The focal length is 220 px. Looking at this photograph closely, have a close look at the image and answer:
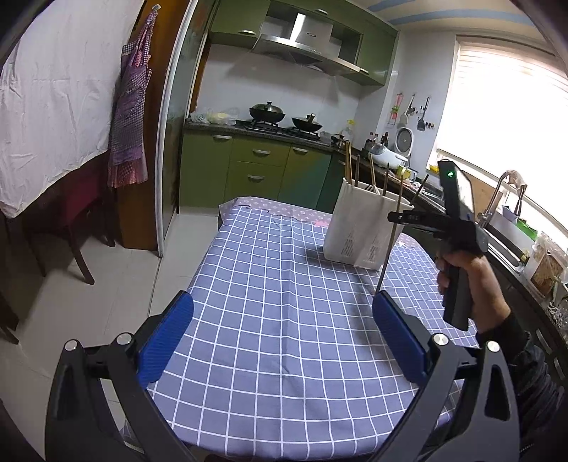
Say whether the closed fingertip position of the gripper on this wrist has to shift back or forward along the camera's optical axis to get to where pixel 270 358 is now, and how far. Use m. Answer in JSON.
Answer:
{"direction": "forward", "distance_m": 0.098}

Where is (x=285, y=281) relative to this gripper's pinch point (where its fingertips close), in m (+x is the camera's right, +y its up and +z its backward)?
(0.007, -0.045, -0.225)

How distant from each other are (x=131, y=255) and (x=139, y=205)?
36.7 centimetres

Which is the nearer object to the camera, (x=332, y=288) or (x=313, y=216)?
(x=332, y=288)

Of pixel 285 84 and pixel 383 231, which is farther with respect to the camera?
pixel 285 84

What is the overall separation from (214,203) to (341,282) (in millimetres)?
1667

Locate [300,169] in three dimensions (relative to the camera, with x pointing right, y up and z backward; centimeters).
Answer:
(16.6, 55.7, -186.1)

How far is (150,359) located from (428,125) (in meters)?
2.095

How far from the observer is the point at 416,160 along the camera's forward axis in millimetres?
1553

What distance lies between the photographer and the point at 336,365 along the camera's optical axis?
23.5cm

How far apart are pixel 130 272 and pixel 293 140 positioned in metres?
1.572

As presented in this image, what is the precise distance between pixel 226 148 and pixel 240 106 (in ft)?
2.153

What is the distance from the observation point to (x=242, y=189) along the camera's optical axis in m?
1.847

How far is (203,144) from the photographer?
1538 mm

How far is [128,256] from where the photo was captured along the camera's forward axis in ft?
3.999

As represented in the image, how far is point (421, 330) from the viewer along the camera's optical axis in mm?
72

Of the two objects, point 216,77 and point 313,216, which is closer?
point 313,216

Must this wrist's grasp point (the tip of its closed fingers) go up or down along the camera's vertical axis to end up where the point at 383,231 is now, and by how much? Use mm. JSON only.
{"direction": "up", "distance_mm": 38}

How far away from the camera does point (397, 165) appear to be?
1.544m

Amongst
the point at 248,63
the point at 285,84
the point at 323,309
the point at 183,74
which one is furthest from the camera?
the point at 285,84

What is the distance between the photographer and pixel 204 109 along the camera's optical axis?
1607mm

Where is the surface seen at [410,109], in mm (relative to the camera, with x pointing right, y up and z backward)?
(1202, 1153, -1541)

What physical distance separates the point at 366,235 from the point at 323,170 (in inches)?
64.32

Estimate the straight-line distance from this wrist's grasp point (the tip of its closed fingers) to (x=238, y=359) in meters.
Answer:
0.149

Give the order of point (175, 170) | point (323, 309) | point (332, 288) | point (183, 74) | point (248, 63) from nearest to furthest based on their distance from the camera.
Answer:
1. point (323, 309)
2. point (332, 288)
3. point (183, 74)
4. point (175, 170)
5. point (248, 63)

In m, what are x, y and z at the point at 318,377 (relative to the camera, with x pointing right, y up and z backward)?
(0.044, -0.171, -0.216)

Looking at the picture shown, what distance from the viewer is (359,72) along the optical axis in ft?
5.177
